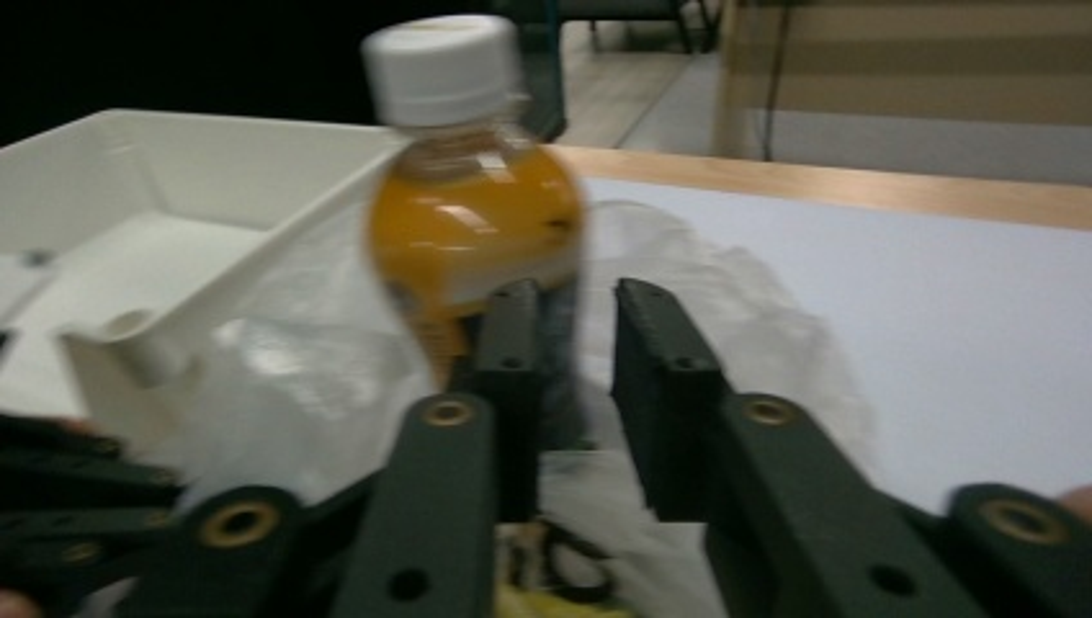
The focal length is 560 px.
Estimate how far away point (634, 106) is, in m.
2.448
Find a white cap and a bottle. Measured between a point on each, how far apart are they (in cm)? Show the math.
White cap: pixel (441, 57), depth: about 11.9 cm
Bottle: pixel (475, 220), depth: about 13.1 cm
Difference in the image plane: about 3.3 cm
Depth difference = 13.1 - 11.9 = 1.2 cm
Total distance = sqrt(difference in the image plane^2 + depth difference^2) = sqrt(3.3^2 + 1.2^2) = 3.5 cm
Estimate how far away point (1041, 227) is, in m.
0.314
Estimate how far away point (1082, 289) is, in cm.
27.0
